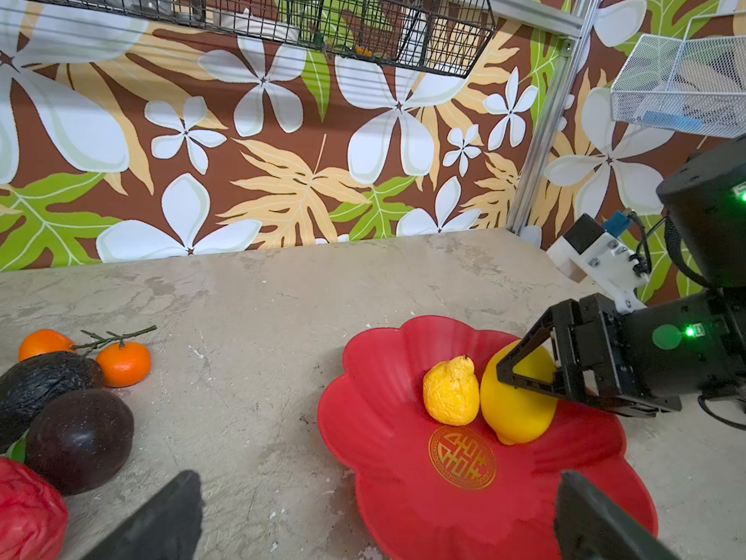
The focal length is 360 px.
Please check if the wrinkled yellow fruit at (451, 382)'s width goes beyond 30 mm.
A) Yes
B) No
A)
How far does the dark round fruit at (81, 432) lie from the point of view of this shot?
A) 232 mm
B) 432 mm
A)
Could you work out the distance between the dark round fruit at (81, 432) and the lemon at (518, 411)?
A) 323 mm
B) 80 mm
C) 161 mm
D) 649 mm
A)
